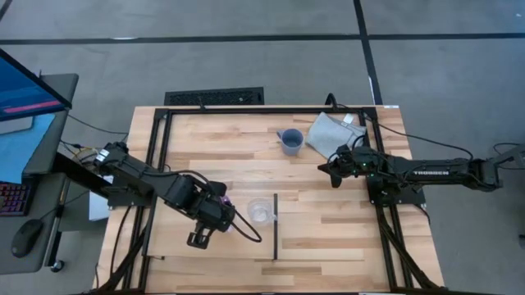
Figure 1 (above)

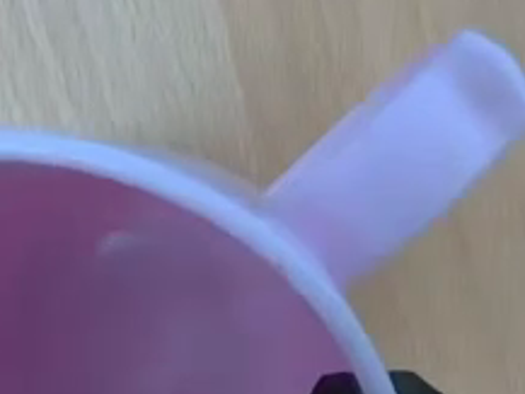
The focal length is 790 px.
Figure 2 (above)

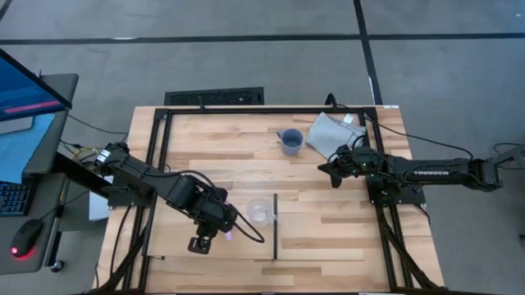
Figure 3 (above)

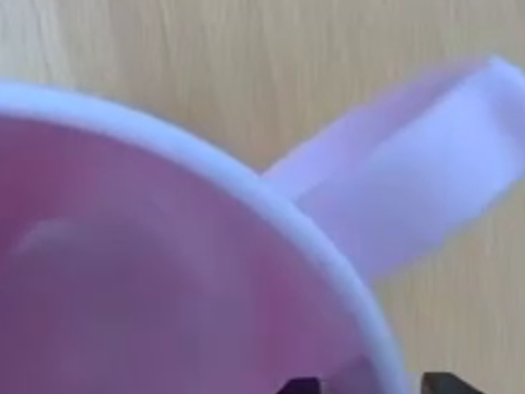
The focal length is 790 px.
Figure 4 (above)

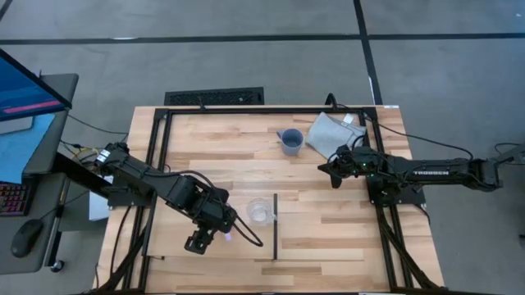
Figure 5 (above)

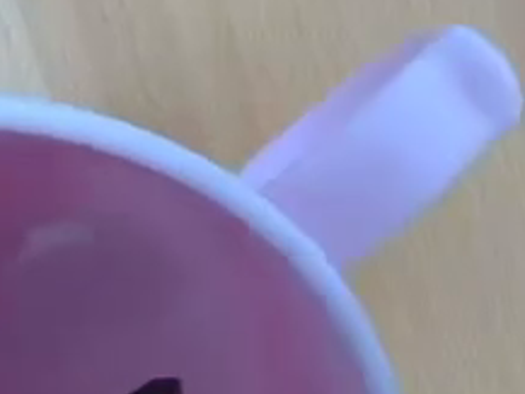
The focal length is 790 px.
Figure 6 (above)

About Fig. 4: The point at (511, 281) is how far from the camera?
I'd estimate 0.172 metres.
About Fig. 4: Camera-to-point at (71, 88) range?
Roughly 0.158 metres.
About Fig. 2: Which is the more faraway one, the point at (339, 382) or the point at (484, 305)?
The point at (484, 305) is more distant.
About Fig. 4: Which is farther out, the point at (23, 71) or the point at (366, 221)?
The point at (23, 71) is the more distant one.
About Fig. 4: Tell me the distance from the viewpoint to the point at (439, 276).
Around 0.170 metres.
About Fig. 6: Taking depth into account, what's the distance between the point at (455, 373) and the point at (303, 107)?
About 0.067 metres apart.
